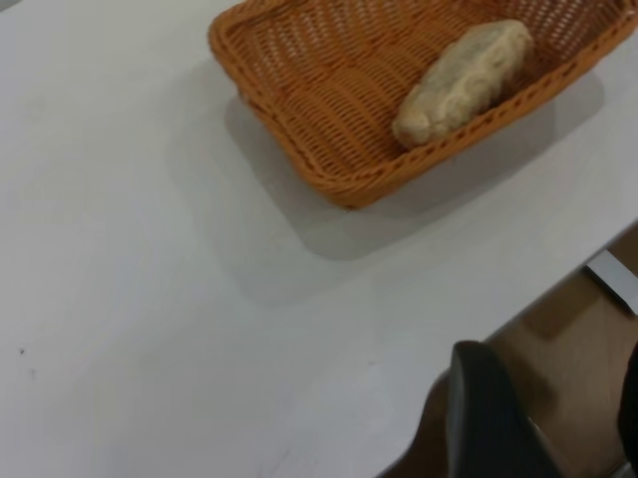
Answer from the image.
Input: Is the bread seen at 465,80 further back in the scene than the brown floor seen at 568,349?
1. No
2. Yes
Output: 1
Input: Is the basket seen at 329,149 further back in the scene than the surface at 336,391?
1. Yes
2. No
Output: 1
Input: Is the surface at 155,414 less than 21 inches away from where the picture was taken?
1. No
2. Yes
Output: 2
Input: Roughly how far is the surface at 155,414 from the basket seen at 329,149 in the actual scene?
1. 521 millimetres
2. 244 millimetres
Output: 2
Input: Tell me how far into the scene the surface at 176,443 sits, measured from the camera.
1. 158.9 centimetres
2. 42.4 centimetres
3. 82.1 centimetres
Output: 2
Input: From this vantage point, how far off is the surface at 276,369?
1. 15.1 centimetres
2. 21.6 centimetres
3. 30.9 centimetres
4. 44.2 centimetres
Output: 4
